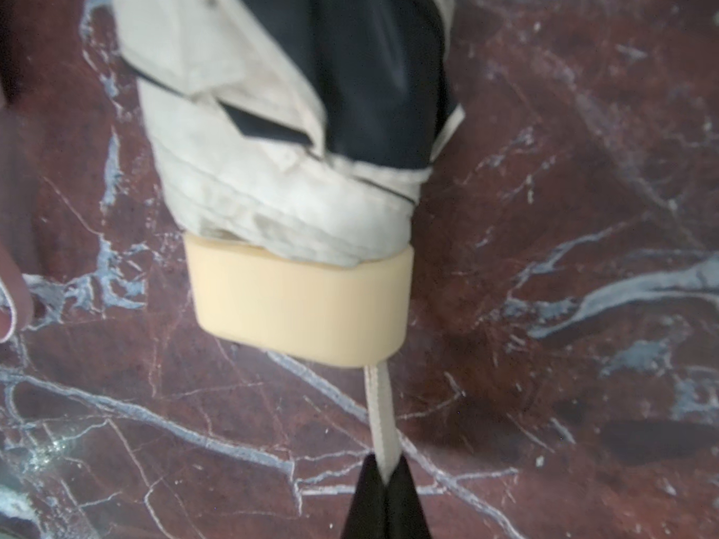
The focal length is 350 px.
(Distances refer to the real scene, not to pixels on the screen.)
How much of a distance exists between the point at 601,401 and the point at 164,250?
5.36 inches

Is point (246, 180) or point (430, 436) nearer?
point (246, 180)

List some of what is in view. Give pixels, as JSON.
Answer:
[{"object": "blocky handle", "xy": [302, 303]}]

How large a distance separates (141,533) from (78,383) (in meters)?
0.07

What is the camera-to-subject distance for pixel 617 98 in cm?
7.4

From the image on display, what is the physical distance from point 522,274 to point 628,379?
0.04 metres

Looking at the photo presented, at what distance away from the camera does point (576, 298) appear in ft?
0.29

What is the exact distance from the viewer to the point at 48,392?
0.15 meters

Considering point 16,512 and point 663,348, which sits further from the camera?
point 16,512

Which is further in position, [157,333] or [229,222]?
[157,333]

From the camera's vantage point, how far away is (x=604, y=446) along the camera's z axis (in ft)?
0.32

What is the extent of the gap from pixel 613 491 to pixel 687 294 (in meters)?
0.06

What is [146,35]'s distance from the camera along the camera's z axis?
6.0 cm

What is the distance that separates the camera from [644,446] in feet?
0.31

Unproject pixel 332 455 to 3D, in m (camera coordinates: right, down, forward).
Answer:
(-0.009, 0.059, 0.123)

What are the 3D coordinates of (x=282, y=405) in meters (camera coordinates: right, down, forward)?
(-0.025, 0.043, 0.122)

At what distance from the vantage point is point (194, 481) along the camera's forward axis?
0.14m

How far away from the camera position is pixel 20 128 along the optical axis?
116 mm
